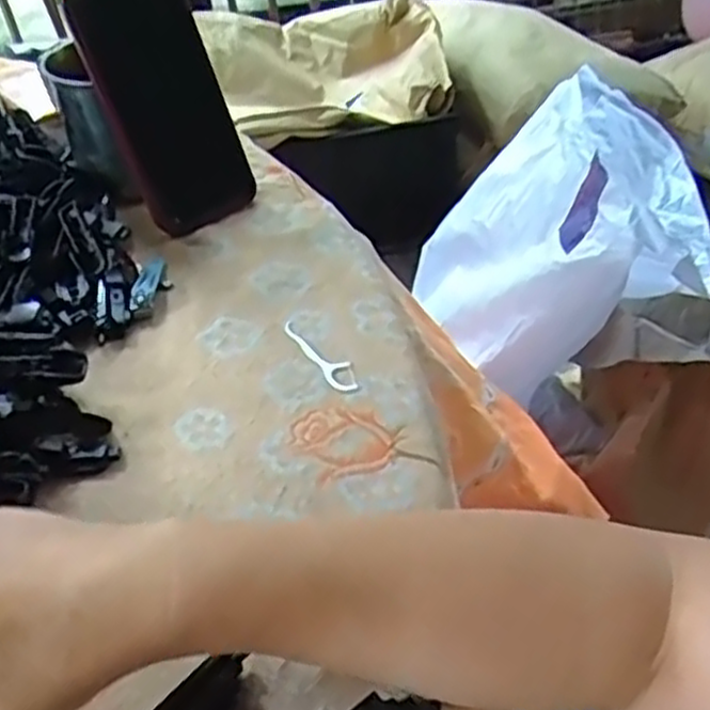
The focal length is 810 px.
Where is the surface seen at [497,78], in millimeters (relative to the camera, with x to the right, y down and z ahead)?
(339, -659, 1925)

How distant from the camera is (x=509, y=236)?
3.098 ft

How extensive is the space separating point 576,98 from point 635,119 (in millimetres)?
188

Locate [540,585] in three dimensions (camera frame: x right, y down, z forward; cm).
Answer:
(6.9, 8.6, 29.8)

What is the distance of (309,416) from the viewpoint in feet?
1.39

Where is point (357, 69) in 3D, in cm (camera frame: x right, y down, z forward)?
(0.6, -67.9, 193.5)

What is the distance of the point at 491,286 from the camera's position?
97.6 centimetres

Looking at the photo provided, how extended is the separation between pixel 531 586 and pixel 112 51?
0.41m

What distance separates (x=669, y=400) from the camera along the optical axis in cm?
101.2

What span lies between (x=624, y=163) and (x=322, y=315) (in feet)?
2.31

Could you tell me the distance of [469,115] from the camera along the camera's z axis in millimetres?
1843

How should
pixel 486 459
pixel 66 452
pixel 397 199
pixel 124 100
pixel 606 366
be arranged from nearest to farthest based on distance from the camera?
pixel 66 452 < pixel 124 100 < pixel 486 459 < pixel 606 366 < pixel 397 199

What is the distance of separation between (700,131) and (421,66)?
31.27 inches

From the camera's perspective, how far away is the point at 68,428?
41.3cm

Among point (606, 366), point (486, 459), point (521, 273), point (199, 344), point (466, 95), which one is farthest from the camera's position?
point (466, 95)

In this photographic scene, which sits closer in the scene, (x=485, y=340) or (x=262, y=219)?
(x=262, y=219)

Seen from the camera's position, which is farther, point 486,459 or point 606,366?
point 606,366

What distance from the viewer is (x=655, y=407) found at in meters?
1.02

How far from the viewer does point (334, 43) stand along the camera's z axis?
6.461 feet

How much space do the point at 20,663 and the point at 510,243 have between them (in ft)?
2.56

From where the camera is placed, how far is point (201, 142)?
555 millimetres

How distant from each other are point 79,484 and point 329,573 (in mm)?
174

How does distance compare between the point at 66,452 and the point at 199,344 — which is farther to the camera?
the point at 199,344
